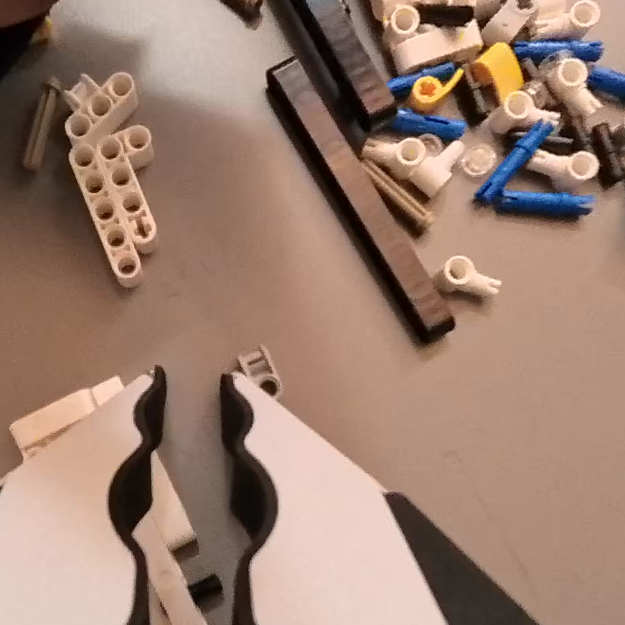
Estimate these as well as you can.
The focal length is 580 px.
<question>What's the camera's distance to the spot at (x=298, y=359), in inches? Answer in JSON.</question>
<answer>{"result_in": 6}</answer>
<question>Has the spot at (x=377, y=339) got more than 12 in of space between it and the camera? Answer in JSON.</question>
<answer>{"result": false}</answer>
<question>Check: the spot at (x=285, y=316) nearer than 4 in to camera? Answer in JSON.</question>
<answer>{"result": false}</answer>
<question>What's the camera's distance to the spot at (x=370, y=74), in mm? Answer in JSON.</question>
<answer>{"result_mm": 171}</answer>
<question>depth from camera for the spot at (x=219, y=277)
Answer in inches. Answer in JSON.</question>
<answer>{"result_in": 6}</answer>
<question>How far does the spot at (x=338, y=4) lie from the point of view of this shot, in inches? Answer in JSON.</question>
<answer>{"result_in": 7}</answer>
